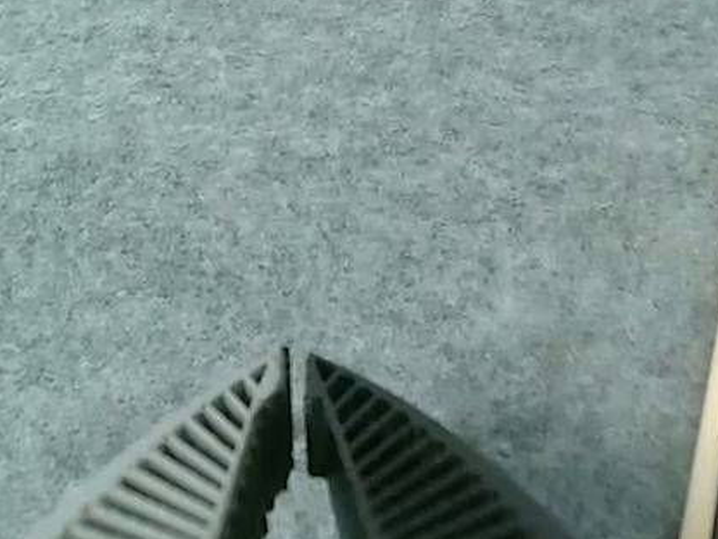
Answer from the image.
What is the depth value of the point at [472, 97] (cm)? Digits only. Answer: 21
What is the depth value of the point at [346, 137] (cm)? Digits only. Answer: 22
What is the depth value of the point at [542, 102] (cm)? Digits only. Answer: 21
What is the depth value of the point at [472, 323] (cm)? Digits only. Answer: 18
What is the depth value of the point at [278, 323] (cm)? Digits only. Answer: 19
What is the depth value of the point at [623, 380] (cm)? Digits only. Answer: 17
